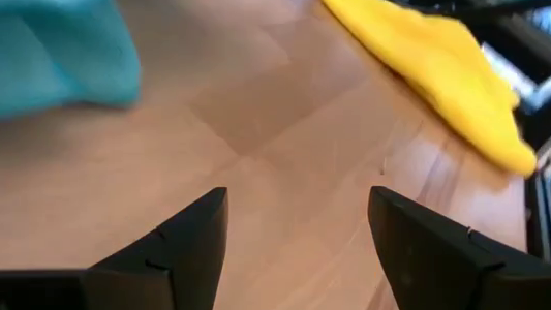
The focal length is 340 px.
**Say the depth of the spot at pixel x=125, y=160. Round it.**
14 cm

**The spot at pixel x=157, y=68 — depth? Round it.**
19 cm

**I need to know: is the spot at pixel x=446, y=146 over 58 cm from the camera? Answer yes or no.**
No

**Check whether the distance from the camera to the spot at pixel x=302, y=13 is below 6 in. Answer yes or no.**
No

